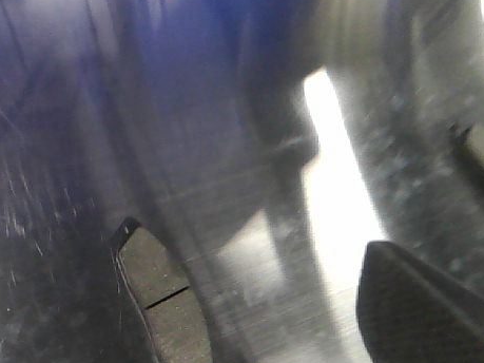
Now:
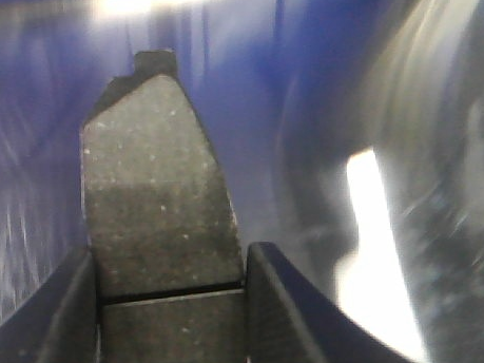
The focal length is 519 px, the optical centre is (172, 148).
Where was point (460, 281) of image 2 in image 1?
[425, 166]
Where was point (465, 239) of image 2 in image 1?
[424, 130]
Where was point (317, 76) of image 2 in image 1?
[273, 6]
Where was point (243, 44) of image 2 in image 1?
out of view
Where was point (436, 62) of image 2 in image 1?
out of view
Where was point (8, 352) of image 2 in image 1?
on the gripper
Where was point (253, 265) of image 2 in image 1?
on the gripper
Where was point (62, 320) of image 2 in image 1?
on the gripper
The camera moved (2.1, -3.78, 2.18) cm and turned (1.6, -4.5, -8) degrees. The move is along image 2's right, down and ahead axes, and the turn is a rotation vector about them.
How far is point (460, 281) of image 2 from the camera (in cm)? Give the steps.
Match in image 1: (425, 166)
Lens distortion: small
Corrected for the turn = (425, 166) rotated by (-1.6, 4.5, 8) degrees = (472, 221)
Disparity in y = 221 - 281 = -60 px
Pixels from centre = 221 - 148 = 73 px
Depth = (focal length * move down - pixels from centre * move ahead) / disparity = (519 * (-3.78) - 73 * 2.18) / (-60) = (-1961.82 - 159.14) / (-60) = -2120.96 / (-60) = 35.3 cm
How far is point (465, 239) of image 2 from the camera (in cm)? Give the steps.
Match in image 1: (424, 130)
Lens distortion: small
Corrected for the turn = (424, 130) rotated by (-1.6, 4.5, 8) degrees = (475, 184)
Disparity in y = 184 - 239 = -55 px
Pixels from centre = 184 - 148 = 36 px
Depth = (focal length * move down - pixels from centre * move ahead) / disparity = (519 * (-3.78) - 36 * 2.18) / (-55) = (-1961.82 - 78.48) / (-55) = -2040.3 / (-55) = 37.1 cm
